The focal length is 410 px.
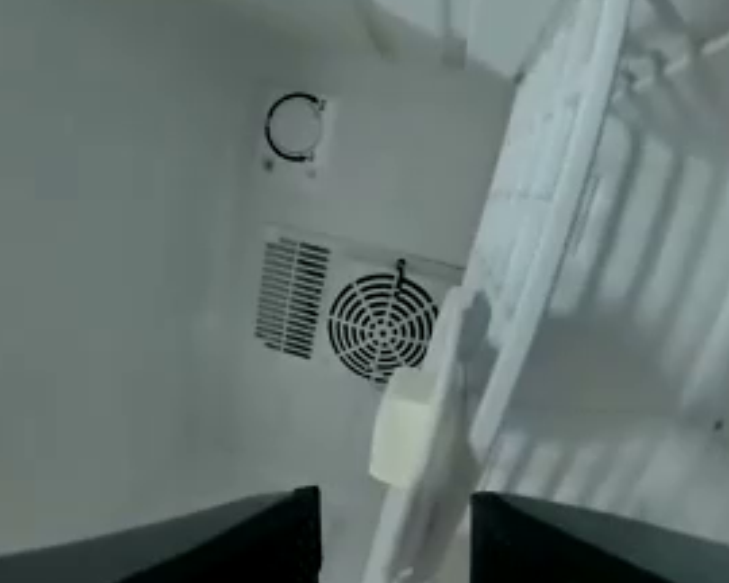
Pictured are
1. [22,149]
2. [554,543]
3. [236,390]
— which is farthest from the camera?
[236,390]

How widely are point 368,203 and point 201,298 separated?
14.2 centimetres

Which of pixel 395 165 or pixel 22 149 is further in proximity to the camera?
pixel 395 165

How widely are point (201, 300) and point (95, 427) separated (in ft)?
0.373

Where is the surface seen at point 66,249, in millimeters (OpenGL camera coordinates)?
(-157, 21, -188)

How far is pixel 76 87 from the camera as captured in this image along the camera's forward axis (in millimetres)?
166

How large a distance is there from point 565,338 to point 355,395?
158mm

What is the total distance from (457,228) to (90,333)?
0.233 meters

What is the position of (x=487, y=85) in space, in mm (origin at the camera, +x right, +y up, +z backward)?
(75, 127, -227)

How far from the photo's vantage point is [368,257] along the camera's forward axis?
0.887ft

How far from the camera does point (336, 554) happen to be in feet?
0.941

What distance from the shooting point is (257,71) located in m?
0.250

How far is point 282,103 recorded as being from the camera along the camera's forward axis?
0.834ft

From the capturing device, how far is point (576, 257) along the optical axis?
0.250 m

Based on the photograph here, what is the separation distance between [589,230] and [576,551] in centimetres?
22.8

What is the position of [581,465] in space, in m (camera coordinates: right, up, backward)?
(0.165, -0.134, -0.274)

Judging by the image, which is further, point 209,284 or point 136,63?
point 209,284

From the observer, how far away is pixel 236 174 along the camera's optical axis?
0.895 feet

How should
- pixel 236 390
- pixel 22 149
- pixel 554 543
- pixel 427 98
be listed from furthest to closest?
pixel 236 390 → pixel 427 98 → pixel 22 149 → pixel 554 543

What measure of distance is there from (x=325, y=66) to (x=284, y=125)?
47mm

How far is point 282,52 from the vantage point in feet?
0.797

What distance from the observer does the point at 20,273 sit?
0.167 metres

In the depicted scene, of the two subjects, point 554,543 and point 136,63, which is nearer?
point 554,543
